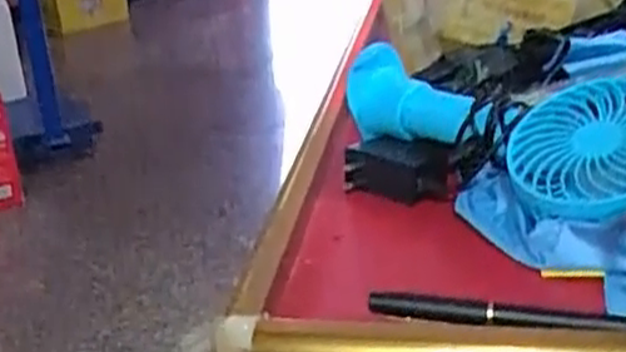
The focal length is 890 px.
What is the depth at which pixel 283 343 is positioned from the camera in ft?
1.300

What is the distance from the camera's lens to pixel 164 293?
5.487 feet

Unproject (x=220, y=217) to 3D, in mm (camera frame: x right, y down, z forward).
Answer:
(-222, 101, 2163)

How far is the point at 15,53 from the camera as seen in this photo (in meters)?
2.141

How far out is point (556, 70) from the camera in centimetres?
60.3

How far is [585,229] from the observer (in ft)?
1.523

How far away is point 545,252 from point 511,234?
1.63 inches

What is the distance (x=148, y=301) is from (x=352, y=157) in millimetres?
1169

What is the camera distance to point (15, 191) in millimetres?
1919

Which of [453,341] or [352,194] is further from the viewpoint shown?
[352,194]

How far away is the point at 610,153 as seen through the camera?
0.483m

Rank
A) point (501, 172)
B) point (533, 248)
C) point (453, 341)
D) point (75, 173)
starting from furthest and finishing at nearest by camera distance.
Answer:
point (75, 173)
point (501, 172)
point (533, 248)
point (453, 341)

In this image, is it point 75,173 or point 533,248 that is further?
point 75,173

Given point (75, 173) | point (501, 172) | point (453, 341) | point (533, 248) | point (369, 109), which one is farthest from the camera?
point (75, 173)

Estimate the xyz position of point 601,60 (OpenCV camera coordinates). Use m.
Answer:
(0.192, -0.076, 0.590)

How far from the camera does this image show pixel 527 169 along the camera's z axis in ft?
1.654

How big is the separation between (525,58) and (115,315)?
1.186 m

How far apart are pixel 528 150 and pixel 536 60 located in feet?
0.408

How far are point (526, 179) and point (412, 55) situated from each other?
196mm

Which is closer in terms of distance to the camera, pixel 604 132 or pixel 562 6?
pixel 604 132

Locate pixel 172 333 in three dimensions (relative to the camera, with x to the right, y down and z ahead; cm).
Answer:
(-24.3, 27.3, 153.1)

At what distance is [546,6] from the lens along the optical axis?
25.08 inches

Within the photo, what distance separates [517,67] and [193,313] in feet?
3.336
